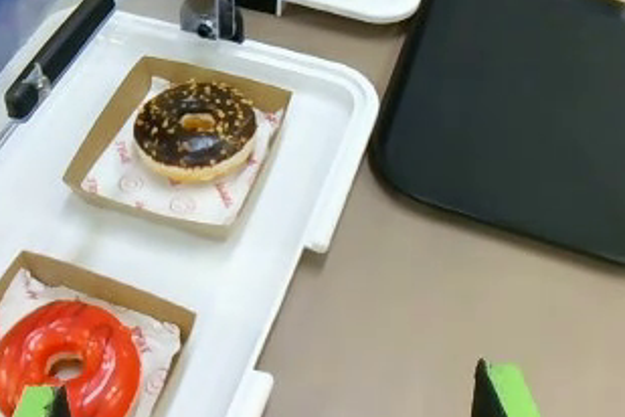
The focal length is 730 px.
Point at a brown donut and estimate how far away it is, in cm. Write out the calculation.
Position in the image: (197, 128)
Edges: (134, 131), (253, 131)
Apparent size = 253 - 134 = 119 px
Actual size: about 9.1 cm
Distance from the camera = focal length * actual size / apparent size = 730 * 9.1 / 119 = 55.8 cm
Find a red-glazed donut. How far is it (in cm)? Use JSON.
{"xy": [65, 330], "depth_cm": 43.3}
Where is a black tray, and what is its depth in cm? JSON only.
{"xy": [528, 104], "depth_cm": 60.6}
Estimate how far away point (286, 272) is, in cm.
48.7
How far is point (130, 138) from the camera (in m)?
0.567
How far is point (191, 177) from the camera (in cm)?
53.1
